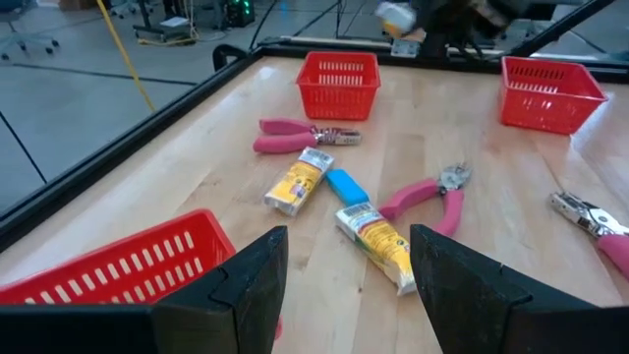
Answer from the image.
**Who's farther from the camera here, the point at 393,152 or the point at 200,235?**
The point at 393,152.

**What is the depth value of the point at 179,64?**
314.3cm.

**Distance of the point at 200,235 relative to the point at 393,152?**
24.8cm.

**What distance is the point at 111,93 from the camera at?**
272.6cm.

**How far is the point at 520,217 located from the point at 179,64?**
345.8cm.

